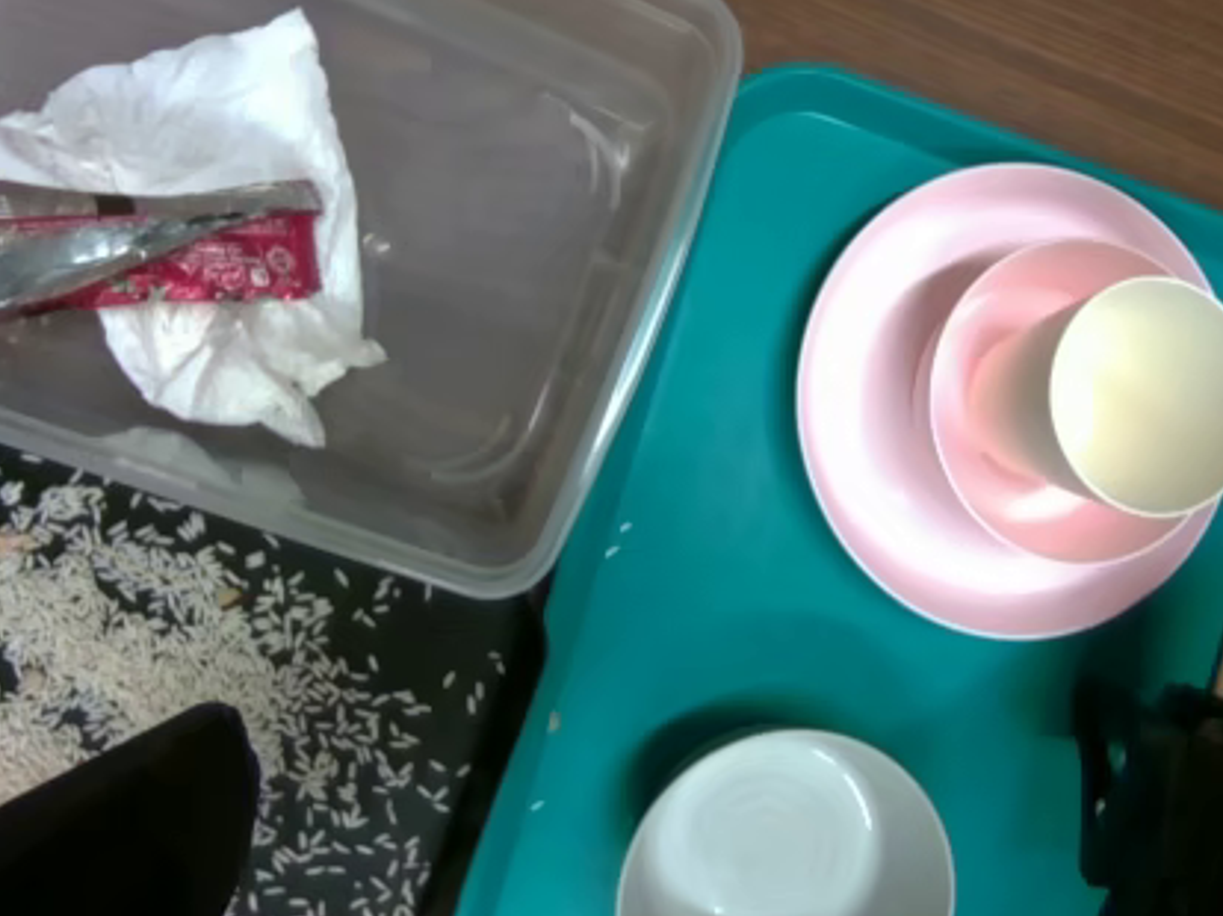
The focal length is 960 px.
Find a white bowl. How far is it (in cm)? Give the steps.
Pixel: (790, 849)
Edge pixels: (636, 839), (946, 839)
Apparent span = 946 − 636 = 310 px
Real span ≈ 11.6 cm
Distance from the camera = focal length × real span / apparent span = 960 × 11.6 / 310 = 35.9 cm
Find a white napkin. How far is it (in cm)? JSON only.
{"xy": [199, 119], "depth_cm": 31.7}
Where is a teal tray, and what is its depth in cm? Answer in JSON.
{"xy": [725, 627], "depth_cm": 37.5}
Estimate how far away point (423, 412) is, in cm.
35.6
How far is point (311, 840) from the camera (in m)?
0.348
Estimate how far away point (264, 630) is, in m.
0.346
